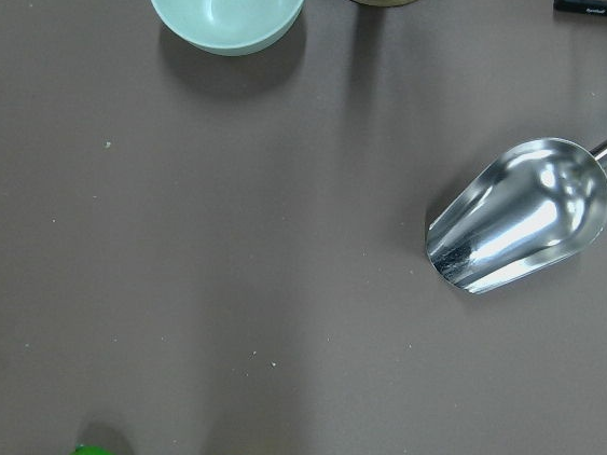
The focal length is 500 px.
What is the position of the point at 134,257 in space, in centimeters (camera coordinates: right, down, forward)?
(-15.1, 2.6, 45.1)

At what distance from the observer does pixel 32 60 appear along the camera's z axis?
471 millimetres

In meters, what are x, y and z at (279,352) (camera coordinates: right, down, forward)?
(-0.021, 0.108, 0.435)

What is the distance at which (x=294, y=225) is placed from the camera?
17.43 inches

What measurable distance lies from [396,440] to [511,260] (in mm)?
180

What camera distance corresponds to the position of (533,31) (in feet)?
1.45

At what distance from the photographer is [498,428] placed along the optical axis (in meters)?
0.42

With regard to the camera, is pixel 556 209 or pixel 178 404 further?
pixel 178 404

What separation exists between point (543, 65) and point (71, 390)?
0.51 meters

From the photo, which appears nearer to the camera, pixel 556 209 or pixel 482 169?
pixel 556 209

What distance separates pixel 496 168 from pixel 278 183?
0.18 metres

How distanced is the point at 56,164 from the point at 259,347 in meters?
0.25

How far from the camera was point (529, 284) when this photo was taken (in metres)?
0.42

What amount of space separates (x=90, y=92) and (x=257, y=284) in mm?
236

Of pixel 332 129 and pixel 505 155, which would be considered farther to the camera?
pixel 332 129

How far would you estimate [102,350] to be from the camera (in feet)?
1.46

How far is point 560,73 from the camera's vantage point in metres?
0.44

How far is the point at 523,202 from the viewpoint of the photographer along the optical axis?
1.321ft

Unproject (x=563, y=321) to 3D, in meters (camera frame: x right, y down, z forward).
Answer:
(0.222, 0.081, 0.420)

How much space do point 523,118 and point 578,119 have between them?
48 mm

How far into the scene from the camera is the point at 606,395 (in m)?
0.41
